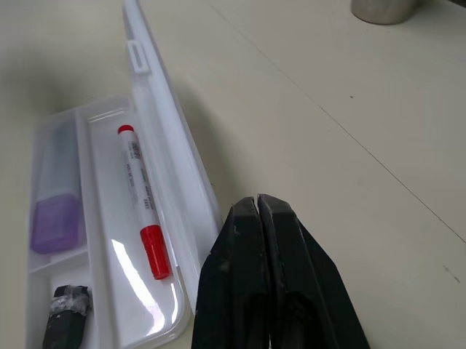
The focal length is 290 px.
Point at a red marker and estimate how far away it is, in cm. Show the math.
Location: (143, 201)
Edge pixels: (133, 204), (152, 199)
Span in pixels = sqrt((152 - 133)^2 + (204 - 199)^2) = 20 px
Actual span: about 1.3 cm
Distance = focal length * actual span / span in pixels = 290 * 1.3 / 20 = 18.9 cm
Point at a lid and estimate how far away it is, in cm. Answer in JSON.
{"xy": [188, 210], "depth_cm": 9.7}
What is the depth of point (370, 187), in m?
0.207
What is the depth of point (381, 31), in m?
0.318
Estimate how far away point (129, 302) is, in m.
0.166
